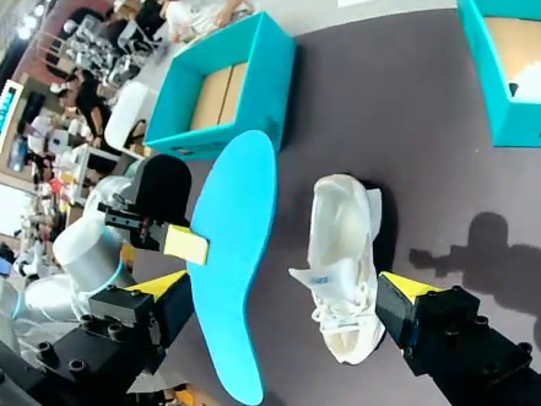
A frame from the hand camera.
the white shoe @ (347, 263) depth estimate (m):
0.265
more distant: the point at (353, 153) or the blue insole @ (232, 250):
point at (353, 153)
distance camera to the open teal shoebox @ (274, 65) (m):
0.492
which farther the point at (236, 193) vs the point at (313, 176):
point at (313, 176)
